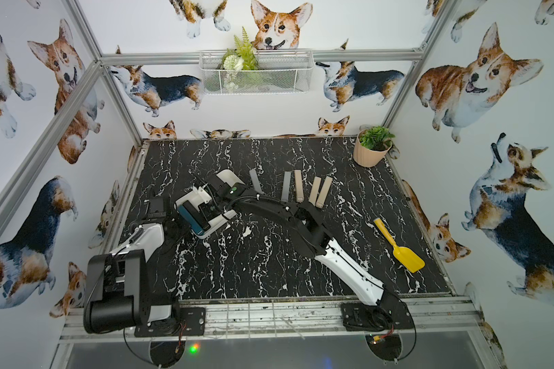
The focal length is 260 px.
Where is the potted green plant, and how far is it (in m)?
(372, 144), 1.032 m
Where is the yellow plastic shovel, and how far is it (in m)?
(403, 253), 0.881 m
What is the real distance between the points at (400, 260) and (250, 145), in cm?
74.6
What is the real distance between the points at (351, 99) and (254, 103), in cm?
43.0
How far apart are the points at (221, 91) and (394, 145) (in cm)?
83.9
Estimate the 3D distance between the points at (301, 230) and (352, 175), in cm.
58.3
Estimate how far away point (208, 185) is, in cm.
79.4
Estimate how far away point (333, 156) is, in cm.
117.3
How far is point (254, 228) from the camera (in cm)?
94.4
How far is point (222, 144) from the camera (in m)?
1.225
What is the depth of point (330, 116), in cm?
120.3
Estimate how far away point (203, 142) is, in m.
1.236
